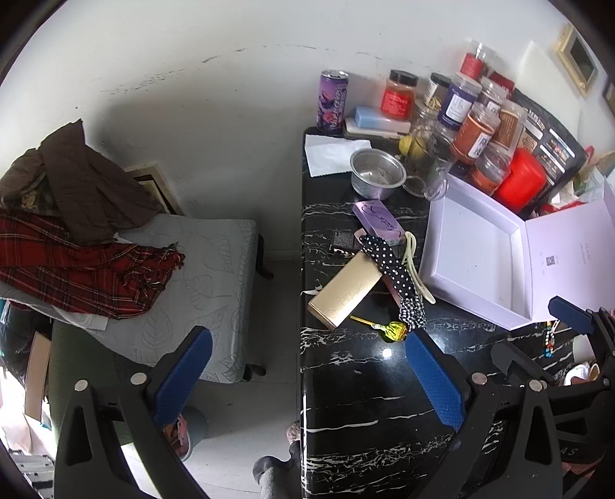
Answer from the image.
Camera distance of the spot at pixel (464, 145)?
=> 32.0 centimeters
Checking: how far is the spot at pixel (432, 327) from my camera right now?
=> 29.7 centimeters
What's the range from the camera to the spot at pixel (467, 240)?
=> 36.1 centimeters
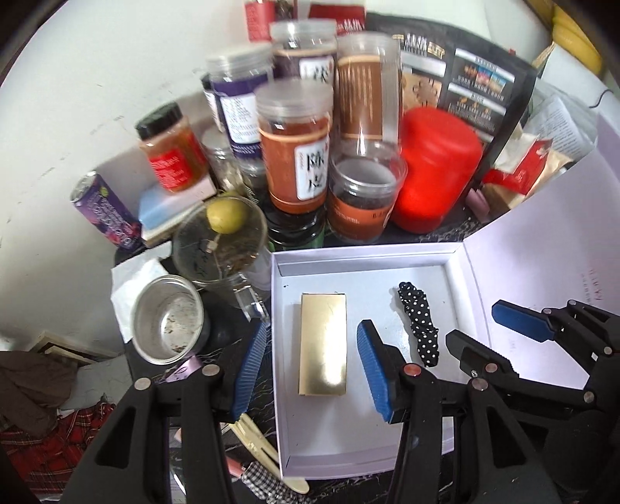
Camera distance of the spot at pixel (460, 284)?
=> 24.4 centimeters
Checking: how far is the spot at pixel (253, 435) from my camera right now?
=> 18.4 centimeters
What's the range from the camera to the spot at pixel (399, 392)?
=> 6.8 centimeters
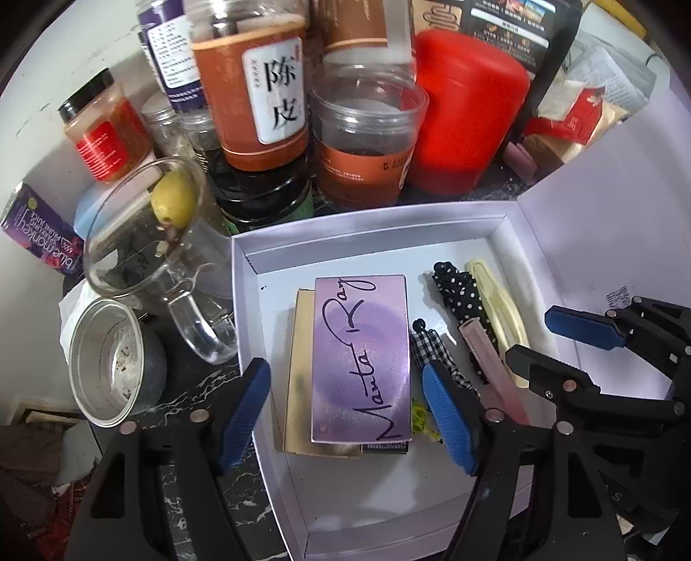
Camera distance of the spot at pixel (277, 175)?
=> 15.1 centimeters
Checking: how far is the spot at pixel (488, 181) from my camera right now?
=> 25.9 centimeters
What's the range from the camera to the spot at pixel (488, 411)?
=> 7.2 centimeters
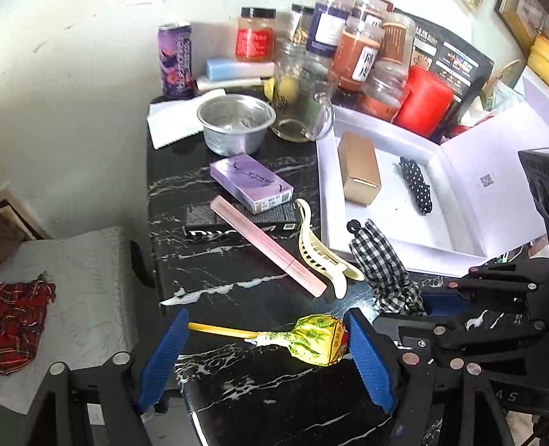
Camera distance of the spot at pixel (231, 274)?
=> 22.0 centimeters
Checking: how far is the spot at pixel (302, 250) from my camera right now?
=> 23.4 centimeters
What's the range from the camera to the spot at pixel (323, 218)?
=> 26.9 centimeters
